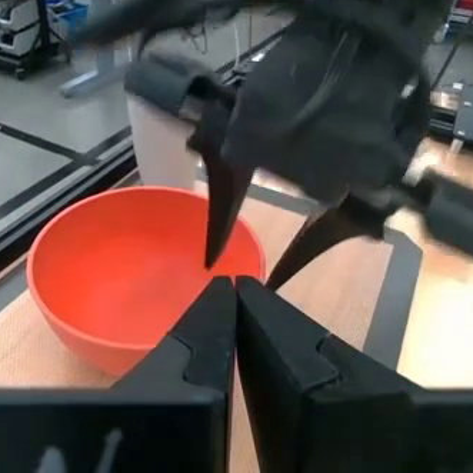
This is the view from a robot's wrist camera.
- How far must I translate sideways so my jaws align with the bowl at 120,280? Answer in centimeters. No need to be exact. Just the number. Positive means right.
= -7
- How far ahead of the fingertips, along the gripper's axis, is the bowl at 120,280? Answer in centimeters. No need to be exact. Just the number.
= 22
